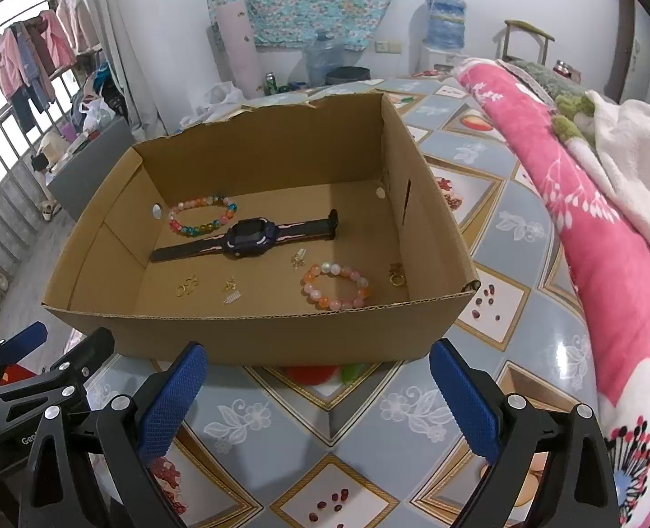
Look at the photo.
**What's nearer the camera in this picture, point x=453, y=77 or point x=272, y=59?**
point x=453, y=77

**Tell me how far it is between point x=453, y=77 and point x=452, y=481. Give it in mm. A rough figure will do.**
595

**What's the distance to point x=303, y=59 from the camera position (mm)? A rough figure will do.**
1340

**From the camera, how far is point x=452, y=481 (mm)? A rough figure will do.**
116

